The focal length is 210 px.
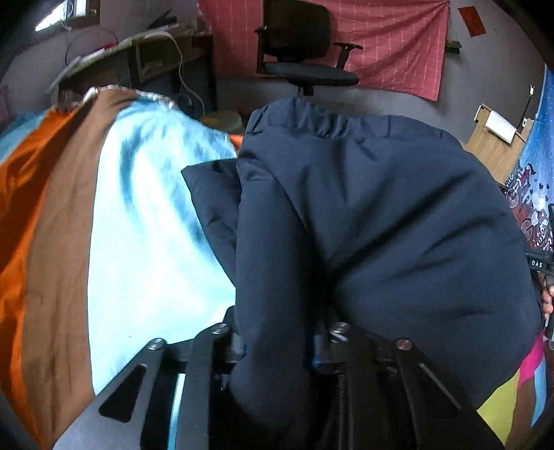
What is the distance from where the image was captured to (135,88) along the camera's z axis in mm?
389

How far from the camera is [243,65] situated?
111.6 cm

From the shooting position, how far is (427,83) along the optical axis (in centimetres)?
112.4

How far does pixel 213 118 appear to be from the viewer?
0.736 meters

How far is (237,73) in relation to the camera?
115.7cm

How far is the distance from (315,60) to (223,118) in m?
0.901

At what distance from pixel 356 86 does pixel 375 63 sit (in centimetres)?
27.4

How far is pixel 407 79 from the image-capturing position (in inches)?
45.97

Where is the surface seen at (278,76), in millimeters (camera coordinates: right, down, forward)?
(0, -768, 841)

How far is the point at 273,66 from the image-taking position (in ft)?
2.804

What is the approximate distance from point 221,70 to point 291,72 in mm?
643

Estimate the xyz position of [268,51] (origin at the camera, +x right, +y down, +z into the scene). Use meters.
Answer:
(-0.062, -1.106, 0.950)

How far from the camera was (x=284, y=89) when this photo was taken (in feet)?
4.437

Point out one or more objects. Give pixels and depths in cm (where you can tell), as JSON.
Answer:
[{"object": "cluttered desk", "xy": [149, 52]}, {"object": "black office chair", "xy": [305, 52], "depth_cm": 98.6}, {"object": "puffy navy jacket", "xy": [398, 208]}, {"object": "red checked cloth", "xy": [391, 42]}]

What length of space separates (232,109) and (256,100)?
0.207 m
